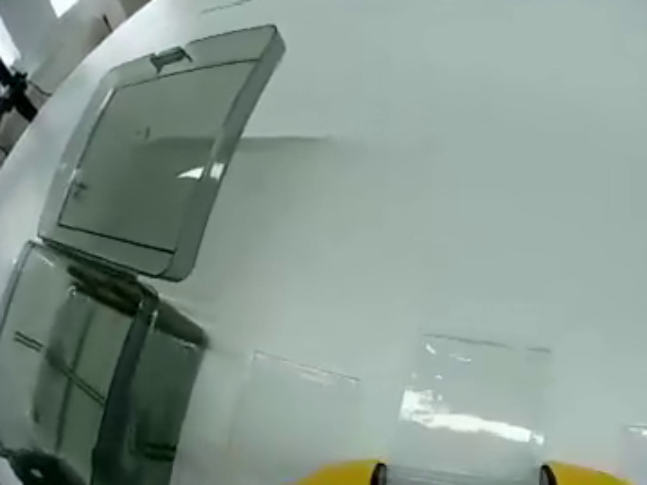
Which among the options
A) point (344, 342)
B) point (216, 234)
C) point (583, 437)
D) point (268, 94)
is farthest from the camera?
point (268, 94)

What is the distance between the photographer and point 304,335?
15.0 cm

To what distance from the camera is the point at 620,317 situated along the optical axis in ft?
0.360

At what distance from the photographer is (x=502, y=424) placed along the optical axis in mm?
107

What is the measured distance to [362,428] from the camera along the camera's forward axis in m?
0.123

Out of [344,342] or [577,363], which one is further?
[344,342]

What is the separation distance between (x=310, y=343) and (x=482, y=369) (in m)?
0.067

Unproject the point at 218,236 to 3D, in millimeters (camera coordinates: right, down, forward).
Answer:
(-56, -5, 195)

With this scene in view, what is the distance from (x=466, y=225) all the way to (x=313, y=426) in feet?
0.338

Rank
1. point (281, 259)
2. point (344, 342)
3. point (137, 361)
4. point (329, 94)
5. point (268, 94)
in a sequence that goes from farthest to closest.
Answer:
1. point (268, 94)
2. point (329, 94)
3. point (281, 259)
4. point (344, 342)
5. point (137, 361)

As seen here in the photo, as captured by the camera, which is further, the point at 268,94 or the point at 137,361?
the point at 268,94

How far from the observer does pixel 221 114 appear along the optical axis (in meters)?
0.158

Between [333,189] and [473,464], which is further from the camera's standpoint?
[333,189]

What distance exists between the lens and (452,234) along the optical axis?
0.499 ft

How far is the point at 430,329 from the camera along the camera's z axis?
0.439 feet

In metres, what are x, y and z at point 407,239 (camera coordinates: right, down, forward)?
(0.035, -0.001, 0.158)

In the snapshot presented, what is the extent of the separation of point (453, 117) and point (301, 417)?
16.6 centimetres

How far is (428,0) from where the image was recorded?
29.4 cm

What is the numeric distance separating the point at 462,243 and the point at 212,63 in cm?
15.1

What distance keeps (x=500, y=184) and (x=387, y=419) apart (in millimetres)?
115

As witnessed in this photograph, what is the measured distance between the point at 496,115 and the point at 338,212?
0.333ft

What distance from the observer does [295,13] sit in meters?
0.346

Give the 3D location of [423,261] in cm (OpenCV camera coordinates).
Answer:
(4.0, 0.8, 15.0)
